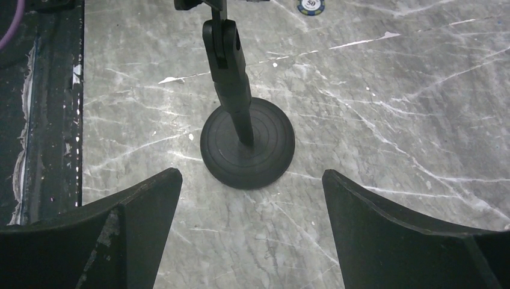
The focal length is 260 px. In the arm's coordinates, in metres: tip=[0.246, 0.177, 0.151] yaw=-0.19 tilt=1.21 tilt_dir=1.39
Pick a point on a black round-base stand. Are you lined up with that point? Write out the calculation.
Black round-base stand: pixel (246, 167)
Spot straight below the gripper: (259, 204)
Offset right in the picture ~ -0.014 m
Offset up in the picture ~ 0.039 m
Picture right, in the arm's axes = (cos(yaw), sin(yaw)) = (cos(-0.19), sin(-0.19)) = (0.982, -0.189)
Picture up, in the arm's axes = (-sin(yaw), cos(yaw)) = (0.189, 0.982)
Move = offset right * picture right + offset up * picture up = -0.014 * (0.982, -0.189) + 0.039 * (0.189, 0.982) = (-0.006, 0.041) m
New position = tip + move = (0.246, 0.177) + (-0.006, 0.041) = (0.240, 0.218) m
Distance to move = sqrt((-0.006)**2 + 0.041**2) = 0.041 m
Lined up (within 0.02 m)? 0.041 >= 0.02, so no
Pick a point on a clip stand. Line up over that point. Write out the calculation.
Clip stand: pixel (246, 138)
Spot straight below the gripper: (259, 204)
Offset right in the picture ~ -0.012 m
Offset up in the picture ~ 0.064 m
Picture right, in the arm's axes = (cos(yaw), sin(yaw)) = (cos(-0.19), sin(-0.19)) = (0.982, -0.189)
Picture up, in the arm's axes = (-sin(yaw), cos(yaw)) = (0.189, 0.982)
Move = offset right * picture right + offset up * picture up = -0.012 * (0.982, -0.189) + 0.064 * (0.189, 0.982) = (0.000, 0.065) m
New position = tip + move = (0.246, 0.177) + (0.000, 0.065) = (0.246, 0.242) m
Distance to move = sqrt(0.000**2 + 0.065**2) = 0.065 m
Already lined up (within 0.02 m)? 0.065 >= 0.02, so no
